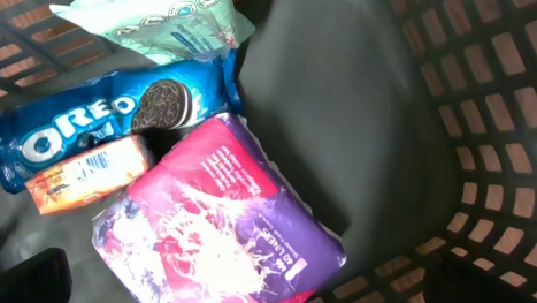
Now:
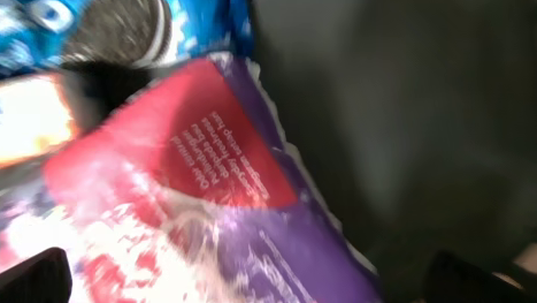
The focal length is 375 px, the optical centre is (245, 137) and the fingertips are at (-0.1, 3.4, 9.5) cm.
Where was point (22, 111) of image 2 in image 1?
[117, 158]
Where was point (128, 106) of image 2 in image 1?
[173, 149]
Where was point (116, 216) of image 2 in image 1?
[173, 211]
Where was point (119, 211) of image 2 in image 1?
[174, 209]
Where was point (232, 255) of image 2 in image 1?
[243, 229]
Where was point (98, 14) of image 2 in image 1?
[151, 101]
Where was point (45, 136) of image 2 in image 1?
[129, 171]
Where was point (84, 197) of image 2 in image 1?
[154, 203]
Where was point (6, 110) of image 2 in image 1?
[110, 157]
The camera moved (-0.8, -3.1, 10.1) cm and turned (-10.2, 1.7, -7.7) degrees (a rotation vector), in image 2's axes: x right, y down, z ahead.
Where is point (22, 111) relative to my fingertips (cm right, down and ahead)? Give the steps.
Same point in image 1: (117, 158)
Lens distortion: small
Corrected for the turn = (117, 158) rotated by (10.2, -1.7, 7.7) degrees = (106, 72)
Disparity in x = 106 - 22 = 84 px
Pixels from centre = 106 - 245 = -139 px
Depth = (focal length * move right - pixels from centre * move ahead) / disparity = (375 * (-0.8) - (-139) * 10.1) / 84 = (-300 - (-1403.9)) / 84 = 1103.9 / 84 = 13.1 cm
Right of the camera = (x - centre x) * depth / focal length = (22 - 245) * 13.1 / 375 = -7.8 cm
Down from the camera = (y - centre y) * depth / focal length = (111 - 137) * 13.1 / 375 = -0.9 cm
From the fingertips = (right, down, depth) - fingertips = (-7.8, -0.9, 13.1) - (-0.1, 3.4, 9.5) = (-7.7, -4.3, 3.6) cm
Between the fingers? no
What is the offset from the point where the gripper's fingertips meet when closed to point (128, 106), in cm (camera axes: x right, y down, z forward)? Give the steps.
Same point in image 1: (173, 149)
Lens distortion: small
Corrected for the turn = (173, 149) rotated by (10.2, -1.7, 7.7) degrees = (164, 71)
Disparity in x = 164 - 128 = 36 px
Pixels from centre = 164 - 245 = -81 px
Depth = (focal length * move right - pixels from centre * move ahead) / disparity = (375 * (-0.8) - (-81) * 10.1) / 36 = (-300 - (-818.1)) / 36 = 518.1 / 36 = 14.4 cm
Right of the camera = (x - centre x) * depth / focal length = (128 - 245) * 14.4 / 375 = -4.5 cm
Down from the camera = (y - centre y) * depth / focal length = (106 - 137) * 14.4 / 375 = -1.2 cm
From the fingertips = (right, down, depth) - fingertips = (-4.5, -1.2, 14.4) - (-0.1, 3.4, 9.5) = (-4.4, -4.6, 4.9) cm
Between the fingers? no
